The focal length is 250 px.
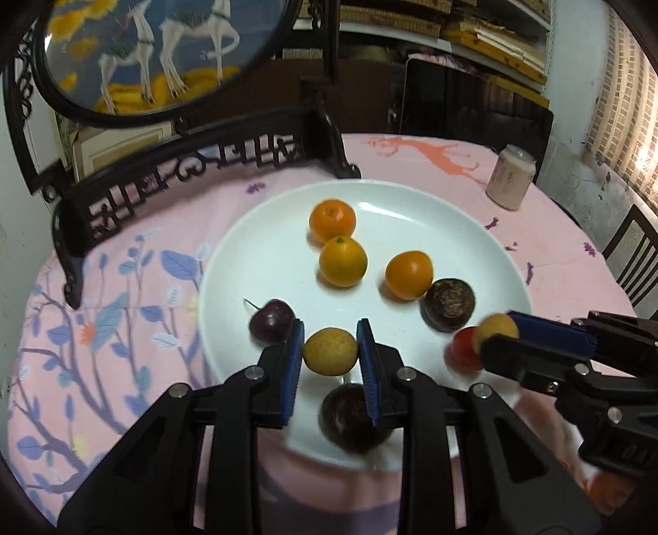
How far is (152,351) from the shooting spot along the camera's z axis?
150 mm

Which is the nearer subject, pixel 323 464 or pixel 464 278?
pixel 323 464

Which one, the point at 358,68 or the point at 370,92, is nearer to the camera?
the point at 358,68

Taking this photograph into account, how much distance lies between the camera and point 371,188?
0.258 meters

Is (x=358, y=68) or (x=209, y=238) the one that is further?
(x=358, y=68)

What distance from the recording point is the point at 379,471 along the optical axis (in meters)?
0.110

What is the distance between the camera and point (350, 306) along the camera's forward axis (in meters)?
0.187

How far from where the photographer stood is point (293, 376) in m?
0.088

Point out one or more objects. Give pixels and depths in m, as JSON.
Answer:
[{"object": "dark brown wrinkled round fruit", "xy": [448, 305], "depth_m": 0.162}, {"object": "pale cylindrical can", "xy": [510, 177], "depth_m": 0.284}, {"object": "small red tomato-like fruit", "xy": [463, 350], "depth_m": 0.138}, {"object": "pink cloth", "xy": [136, 313], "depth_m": 0.169}, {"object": "small yellowish round fruit", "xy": [330, 351], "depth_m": 0.105}]

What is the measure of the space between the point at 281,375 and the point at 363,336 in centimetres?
4.2

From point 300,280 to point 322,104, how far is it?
0.789 ft

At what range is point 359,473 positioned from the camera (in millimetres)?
109

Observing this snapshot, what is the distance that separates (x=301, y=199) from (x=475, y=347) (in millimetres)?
198

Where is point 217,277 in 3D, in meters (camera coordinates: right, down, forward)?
(-0.080, 0.012, 0.170)

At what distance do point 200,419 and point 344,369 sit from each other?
6.6 centimetres

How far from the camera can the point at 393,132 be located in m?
0.969

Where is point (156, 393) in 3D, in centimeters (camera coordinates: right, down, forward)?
(-12.1, 9.3, 12.9)

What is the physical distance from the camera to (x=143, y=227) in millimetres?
236
